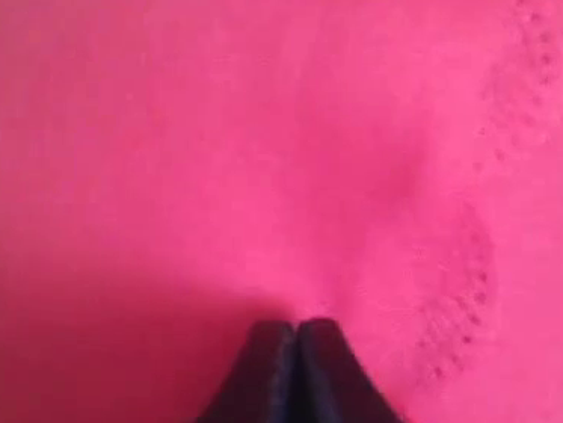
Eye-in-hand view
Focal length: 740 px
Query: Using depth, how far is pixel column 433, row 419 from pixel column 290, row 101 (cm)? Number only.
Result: 5.5
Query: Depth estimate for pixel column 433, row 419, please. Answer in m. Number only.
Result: 0.119
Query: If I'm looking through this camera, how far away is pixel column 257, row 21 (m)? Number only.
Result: 0.115
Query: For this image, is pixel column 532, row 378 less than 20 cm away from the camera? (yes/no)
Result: yes
